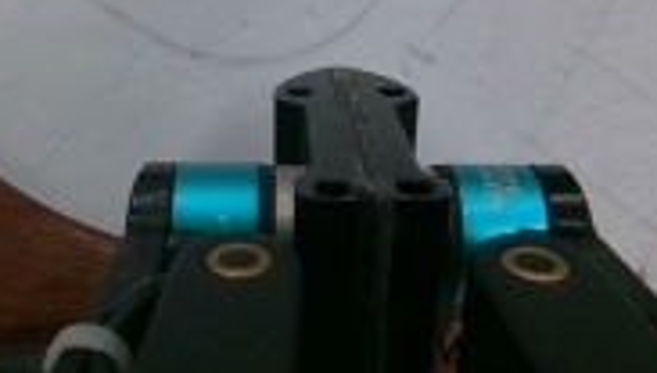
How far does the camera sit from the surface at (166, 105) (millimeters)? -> 116 mm.
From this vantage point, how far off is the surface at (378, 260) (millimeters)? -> 75 mm.
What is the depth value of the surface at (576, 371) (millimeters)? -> 59 mm.
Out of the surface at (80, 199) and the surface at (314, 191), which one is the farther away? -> The surface at (80, 199).
